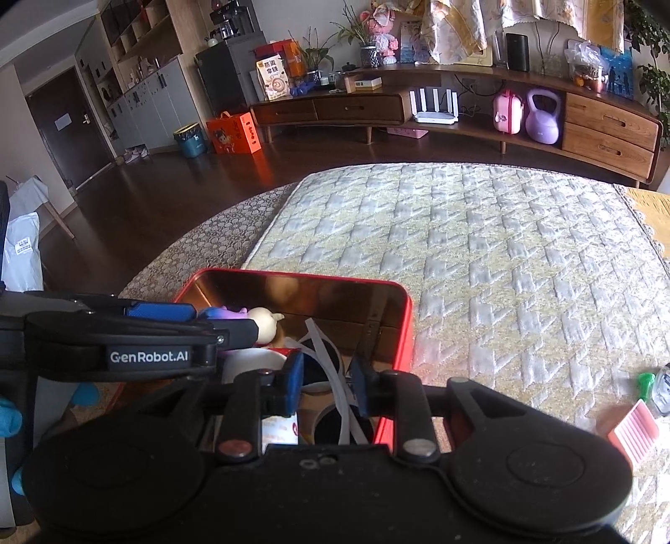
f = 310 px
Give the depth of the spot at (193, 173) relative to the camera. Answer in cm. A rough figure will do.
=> Approximately 217 cm.
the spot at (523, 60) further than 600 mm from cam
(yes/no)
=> yes
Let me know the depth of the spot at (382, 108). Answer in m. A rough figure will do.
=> That's 1.48 m.
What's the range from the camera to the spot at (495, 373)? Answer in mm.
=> That's 200 mm.
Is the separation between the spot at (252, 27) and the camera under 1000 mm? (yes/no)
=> no
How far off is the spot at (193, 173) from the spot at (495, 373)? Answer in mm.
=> About 2491 mm, straight-line.
